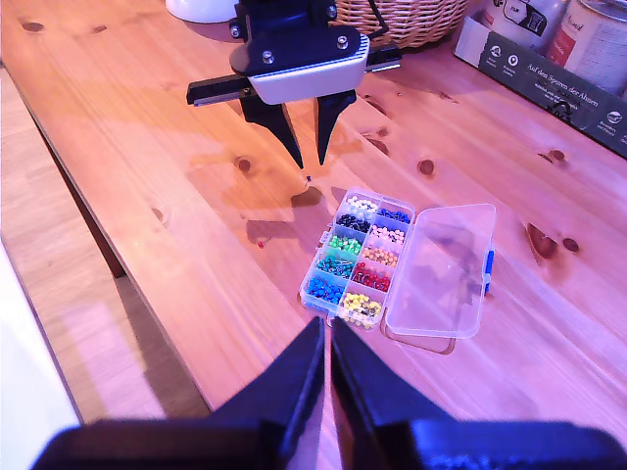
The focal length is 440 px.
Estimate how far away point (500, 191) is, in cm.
43.8
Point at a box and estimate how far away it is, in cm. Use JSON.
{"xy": [598, 113], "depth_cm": 48.2}
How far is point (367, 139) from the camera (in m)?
0.477
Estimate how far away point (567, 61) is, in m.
0.487
